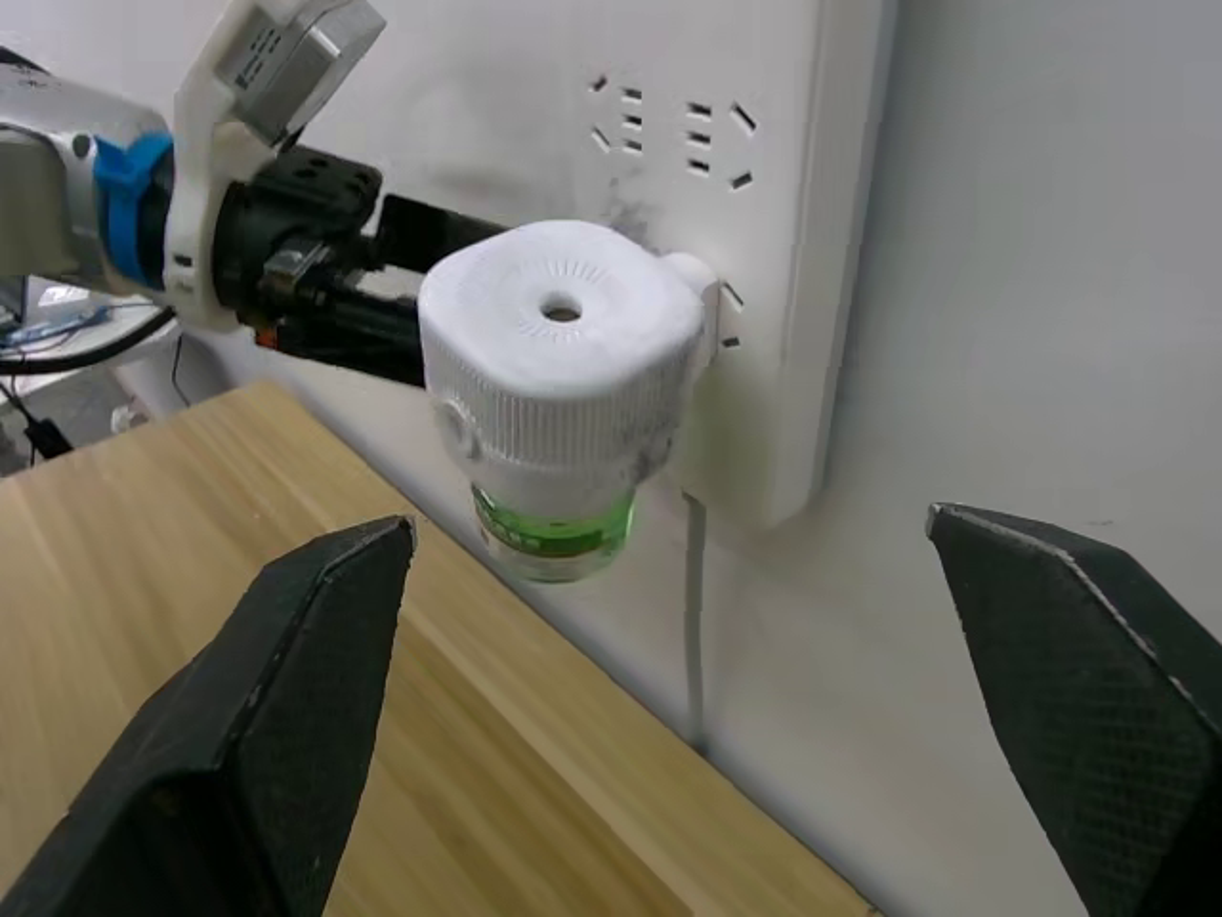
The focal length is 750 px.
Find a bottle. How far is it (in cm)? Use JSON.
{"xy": [554, 530], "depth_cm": 17.4}
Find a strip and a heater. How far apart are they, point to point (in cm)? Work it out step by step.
Strip: at (802, 251), depth ≈ 16.8 cm
Heater: at (562, 354), depth ≈ 14.1 cm
Difference in the image plane ≈ 5.9 cm
Depth difference = 16.8 - 14.1 = 2.7 cm
Total distance = sqrt(difference in the image plane^2 + depth difference^2) = sqrt(5.9^2 + 2.7^2) = 6.5 cm
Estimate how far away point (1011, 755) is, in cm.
8.5
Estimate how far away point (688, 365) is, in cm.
15.7
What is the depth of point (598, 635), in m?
0.42
